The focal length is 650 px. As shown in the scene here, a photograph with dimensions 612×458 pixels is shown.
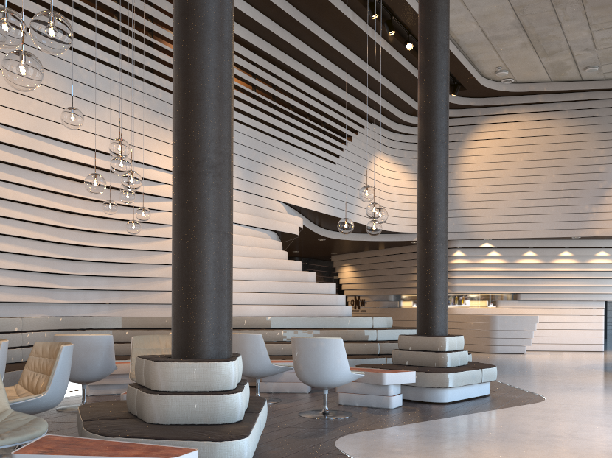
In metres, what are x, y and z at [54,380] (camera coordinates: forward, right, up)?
(4.42, -1.73, -1.04)

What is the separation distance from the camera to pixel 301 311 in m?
9.63

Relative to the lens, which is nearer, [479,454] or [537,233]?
[479,454]

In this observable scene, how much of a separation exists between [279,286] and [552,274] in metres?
8.83

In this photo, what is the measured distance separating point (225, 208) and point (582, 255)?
13.8 meters

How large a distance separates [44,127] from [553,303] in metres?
12.9

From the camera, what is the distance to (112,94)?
8194mm

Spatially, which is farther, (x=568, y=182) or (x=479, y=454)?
(x=568, y=182)

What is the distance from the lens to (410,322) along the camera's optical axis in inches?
684

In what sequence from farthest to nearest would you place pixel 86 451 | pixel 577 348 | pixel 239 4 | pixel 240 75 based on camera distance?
pixel 577 348 > pixel 240 75 > pixel 239 4 > pixel 86 451

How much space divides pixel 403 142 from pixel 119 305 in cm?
921

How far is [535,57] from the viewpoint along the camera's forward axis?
13636 millimetres

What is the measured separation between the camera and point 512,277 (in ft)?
52.1

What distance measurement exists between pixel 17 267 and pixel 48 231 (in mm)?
580

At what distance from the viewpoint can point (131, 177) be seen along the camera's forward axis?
5.35 meters

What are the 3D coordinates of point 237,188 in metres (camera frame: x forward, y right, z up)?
(10.28, -1.07, 0.62)

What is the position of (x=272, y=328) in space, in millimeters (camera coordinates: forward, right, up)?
(9329, -487, -1444)

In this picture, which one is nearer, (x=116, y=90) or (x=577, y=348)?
(x=116, y=90)

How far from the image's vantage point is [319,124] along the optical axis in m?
17.1

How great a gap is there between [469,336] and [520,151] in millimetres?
4510

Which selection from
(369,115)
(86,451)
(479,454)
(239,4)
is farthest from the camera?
(369,115)

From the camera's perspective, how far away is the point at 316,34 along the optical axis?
446 inches

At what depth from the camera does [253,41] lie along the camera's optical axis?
35.4 ft
